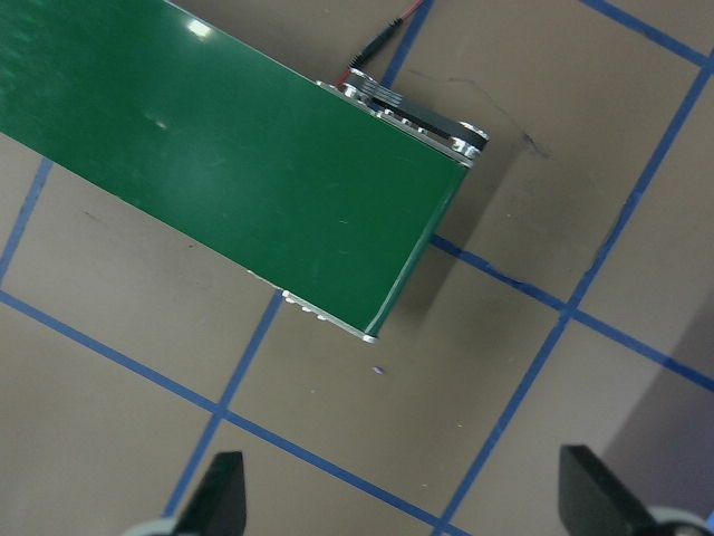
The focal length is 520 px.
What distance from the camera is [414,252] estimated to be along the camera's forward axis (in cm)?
39.8

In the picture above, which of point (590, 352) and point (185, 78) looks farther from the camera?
point (590, 352)

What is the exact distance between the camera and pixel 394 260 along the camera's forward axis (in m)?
0.40

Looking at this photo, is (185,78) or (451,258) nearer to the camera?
(185,78)

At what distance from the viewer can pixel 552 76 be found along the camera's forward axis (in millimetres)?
445

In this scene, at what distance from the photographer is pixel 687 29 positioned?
435 mm

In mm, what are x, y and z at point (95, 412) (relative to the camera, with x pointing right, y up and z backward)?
(-259, -142, -502)

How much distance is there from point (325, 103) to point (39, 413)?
0.41 m

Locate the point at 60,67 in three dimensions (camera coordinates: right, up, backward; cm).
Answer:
(-23.2, 15.4, -39.6)

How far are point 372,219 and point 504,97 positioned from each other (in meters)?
0.17

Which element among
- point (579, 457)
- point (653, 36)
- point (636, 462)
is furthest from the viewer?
point (636, 462)

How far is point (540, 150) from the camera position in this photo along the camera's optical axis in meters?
0.45

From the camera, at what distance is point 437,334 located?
0.48m

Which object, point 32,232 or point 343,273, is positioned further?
point 32,232

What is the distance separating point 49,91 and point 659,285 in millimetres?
535

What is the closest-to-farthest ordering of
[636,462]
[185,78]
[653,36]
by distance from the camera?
1. [185,78]
2. [653,36]
3. [636,462]

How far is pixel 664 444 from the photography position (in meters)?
0.48

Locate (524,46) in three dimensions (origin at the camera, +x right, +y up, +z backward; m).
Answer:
(0.140, 0.190, -0.443)

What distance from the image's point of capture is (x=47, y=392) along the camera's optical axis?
0.50 metres

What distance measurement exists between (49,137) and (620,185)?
475 millimetres

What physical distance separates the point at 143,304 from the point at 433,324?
273mm

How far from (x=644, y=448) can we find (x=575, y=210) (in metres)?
0.23

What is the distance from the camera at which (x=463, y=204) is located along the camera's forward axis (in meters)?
0.46
